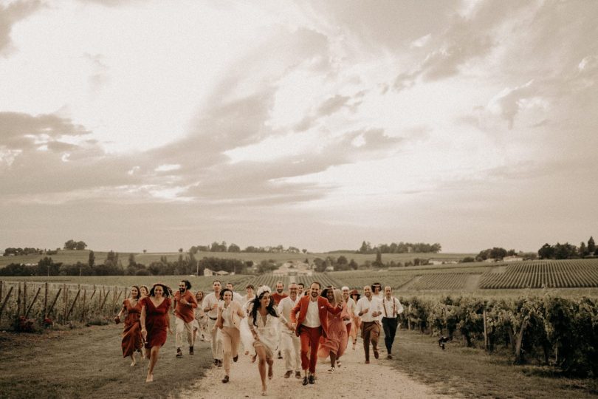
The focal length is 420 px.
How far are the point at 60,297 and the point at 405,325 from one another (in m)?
22.9

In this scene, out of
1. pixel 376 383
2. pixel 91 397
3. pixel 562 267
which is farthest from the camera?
pixel 562 267

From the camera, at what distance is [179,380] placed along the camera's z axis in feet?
30.8

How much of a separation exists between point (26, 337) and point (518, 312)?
638 inches

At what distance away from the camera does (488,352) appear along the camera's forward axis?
47.8 feet

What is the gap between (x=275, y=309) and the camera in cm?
927

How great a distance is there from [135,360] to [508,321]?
37.5 ft

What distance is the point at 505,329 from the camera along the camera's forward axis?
567 inches

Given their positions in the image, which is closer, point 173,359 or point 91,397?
point 91,397

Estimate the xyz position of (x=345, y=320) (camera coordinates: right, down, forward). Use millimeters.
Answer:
(1334, 3435, 12086)

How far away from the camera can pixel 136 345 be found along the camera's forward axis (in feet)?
38.2

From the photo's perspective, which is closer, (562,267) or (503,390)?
(503,390)

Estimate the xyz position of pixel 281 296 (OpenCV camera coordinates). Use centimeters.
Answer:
(-50, 282, 1233)

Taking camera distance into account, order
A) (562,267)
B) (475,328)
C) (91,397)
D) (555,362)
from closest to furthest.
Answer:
(91,397) < (555,362) < (475,328) < (562,267)

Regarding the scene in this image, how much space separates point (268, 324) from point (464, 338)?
12.5 metres

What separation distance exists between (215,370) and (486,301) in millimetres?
11859

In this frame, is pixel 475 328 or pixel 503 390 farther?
pixel 475 328

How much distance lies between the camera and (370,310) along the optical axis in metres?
12.5

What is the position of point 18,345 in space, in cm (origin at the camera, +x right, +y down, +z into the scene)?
(-873, 454, 1323)

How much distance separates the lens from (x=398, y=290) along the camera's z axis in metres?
74.2

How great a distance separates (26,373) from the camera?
9.72m

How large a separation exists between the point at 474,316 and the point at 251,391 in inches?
433

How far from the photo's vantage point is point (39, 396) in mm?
7824
